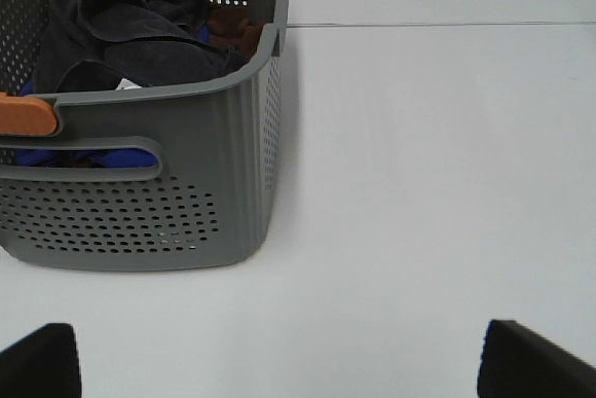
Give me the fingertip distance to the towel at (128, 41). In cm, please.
44.2

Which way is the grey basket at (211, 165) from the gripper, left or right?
left

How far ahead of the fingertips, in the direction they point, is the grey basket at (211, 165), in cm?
22.6

